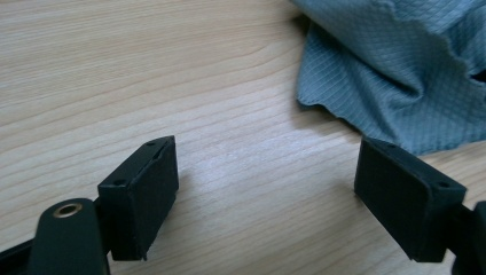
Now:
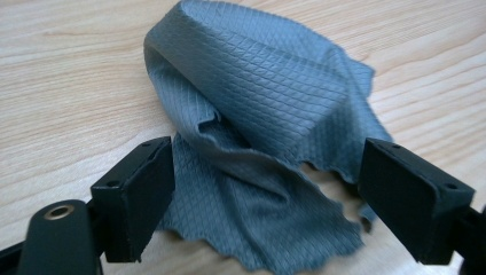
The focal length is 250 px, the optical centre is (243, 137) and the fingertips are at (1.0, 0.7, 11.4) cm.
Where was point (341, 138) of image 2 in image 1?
[467, 39]
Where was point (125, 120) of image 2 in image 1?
[255, 35]
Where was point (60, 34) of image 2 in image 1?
out of view
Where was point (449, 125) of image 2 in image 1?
out of view
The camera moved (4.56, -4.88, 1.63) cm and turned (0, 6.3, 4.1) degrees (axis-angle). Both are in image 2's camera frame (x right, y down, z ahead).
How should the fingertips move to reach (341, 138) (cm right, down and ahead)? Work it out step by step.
In image 1: (467, 39)
Lens distortion: small
With the camera's turn undone = (467, 39) rotated by (0, -6.3, -4.1) degrees = (415, 34)
Disparity in y = 34 - 138 = -104 px
Pixels from centre = 34 - 137 = -103 px
Depth = (focal length * move down - pixels from centre * move ahead) / disparity = (250 * (-4.88) - (-103) * 1.63) / (-104) = (-1220 - (-167.89)) / (-104) = -1052.11 / (-104) = 10.1 cm
Right of the camera = (x - centre x) * depth / focal length = (341 - 243) * 10.1 / 250 = 4.0 cm
Down from the camera = (y - centre y) * depth / focal length = (138 - 137) * 10.1 / 250 = 0.0 cm
Offset = (right, down, depth) - fingertips = (4.0, 0.0, 10.1) - (1.0, 0.7, 11.4) = (3.0, -0.7, -1.3) cm
Between the fingers? maybe
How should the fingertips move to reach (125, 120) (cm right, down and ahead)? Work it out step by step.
In image 1: (255, 35)
Lens distortion: small
With the camera's turn undone = (255, 35) rotated by (0, -6.3, -4.1) degrees = (220, 35)
Disparity in x = 220 - 125 = 95 px
Pixels from centre = 220 - 243 = -23 px
Depth = (focal length * move right - pixels from centre * move ahead) / disparity = (250 * 4.56 - (-23) * 1.63) / 95 = (1140 - (-37.49)) / 95 = 1177.49 / 95 = 12.4 cm
Right of the camera = (x - centre x) * depth / focal length = (125 - 243) * 12.4 / 250 = -5.9 cm
Down from the camera = (y - centre y) * depth / focal length = (120 - 137) * 12.4 / 250 = -0.8 cm
Offset = (right, down, depth) - fingertips = (-5.9, -0.8, 12.4) - (1.0, 0.7, 11.4) = (-6.9, -1.5, 1.0) cm
Between the fingers? no
